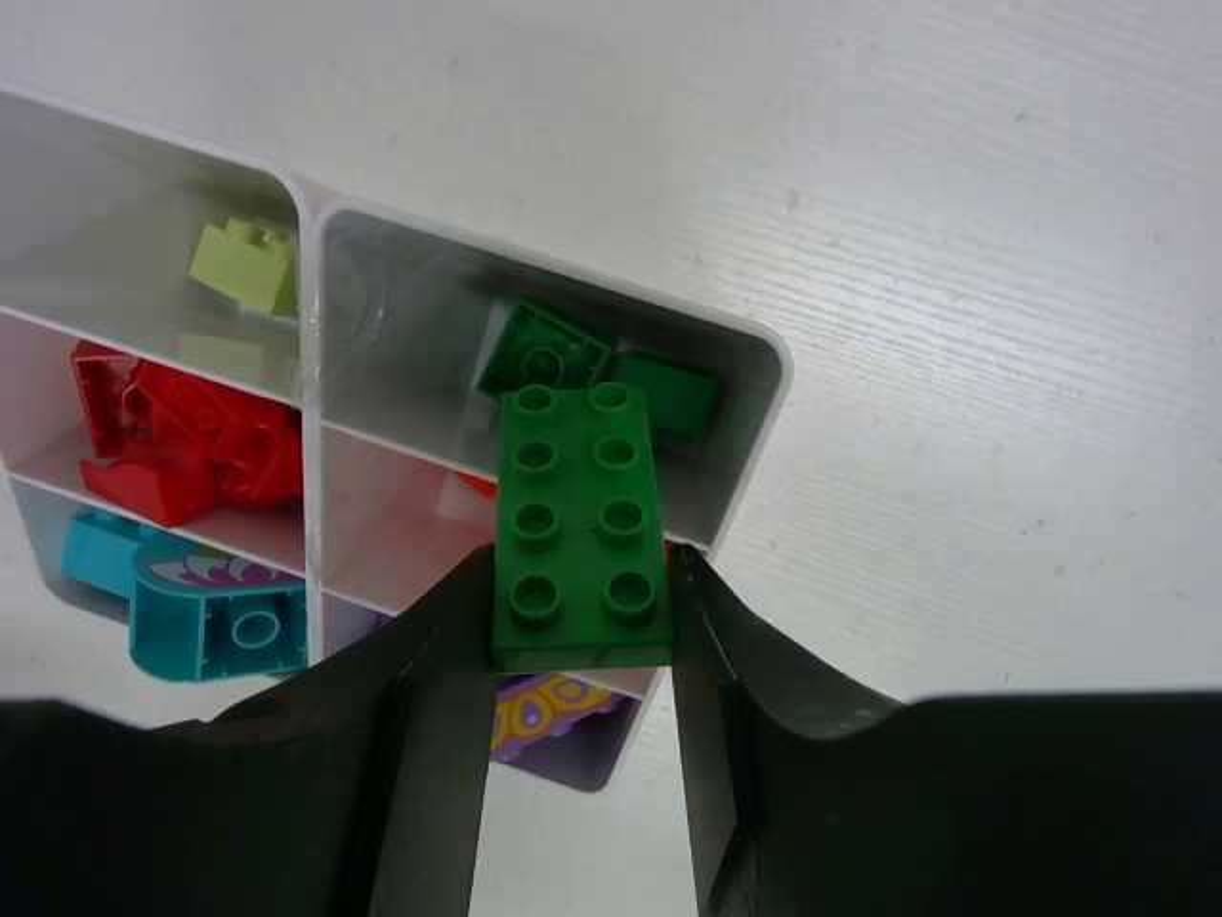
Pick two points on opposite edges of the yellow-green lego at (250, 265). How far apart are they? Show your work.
True size ≈ 2.8 cm
Endpoints: (239, 300), (265, 224)
Apparent size = √((265 − 239)² + (300 − 224)²) = 80 px
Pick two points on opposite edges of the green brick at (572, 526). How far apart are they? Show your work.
True size ≈ 3.1 cm
Endpoints: (497, 530), (659, 523)
Apparent size = √((659 − 497)² + (530 − 523)²) = 162 px
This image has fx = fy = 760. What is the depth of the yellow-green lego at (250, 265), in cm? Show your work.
Depth = focal length × true size ÷ apparent size = 760 × 2.8 ÷ 80 = 26.6 cm
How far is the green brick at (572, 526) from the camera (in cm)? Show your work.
Depth = focal length × true size ÷ apparent size = 760 × 3.1 ÷ 162 = 14.5 cm
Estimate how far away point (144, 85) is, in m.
0.275
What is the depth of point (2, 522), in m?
0.311
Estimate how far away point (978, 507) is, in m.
0.269
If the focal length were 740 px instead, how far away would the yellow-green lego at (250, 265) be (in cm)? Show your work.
Depth = focal length × true size ÷ apparent size = 740 × 2.8 ÷ 80 = 25.9 cm
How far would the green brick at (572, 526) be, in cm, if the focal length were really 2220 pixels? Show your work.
Depth = focal length × true size ÷ apparent size = 2220 × 3.1 ÷ 162 = 42.5 cm
